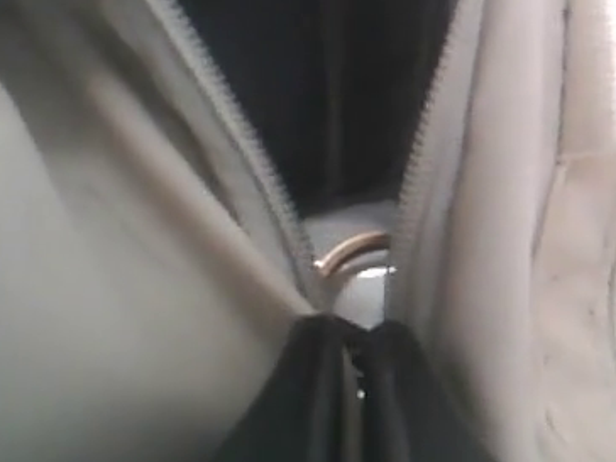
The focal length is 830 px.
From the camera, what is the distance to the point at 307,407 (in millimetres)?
93

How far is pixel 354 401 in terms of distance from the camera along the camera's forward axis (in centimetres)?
10.9

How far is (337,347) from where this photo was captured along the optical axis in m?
0.109

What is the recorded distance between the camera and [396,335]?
113mm

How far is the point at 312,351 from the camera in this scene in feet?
0.350

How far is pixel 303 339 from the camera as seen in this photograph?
4.36 inches

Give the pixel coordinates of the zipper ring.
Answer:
(352, 256)

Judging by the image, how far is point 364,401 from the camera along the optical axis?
0.106 metres

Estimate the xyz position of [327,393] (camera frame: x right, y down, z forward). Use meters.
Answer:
(0.002, 0.019, 0.098)

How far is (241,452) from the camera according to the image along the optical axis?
85mm
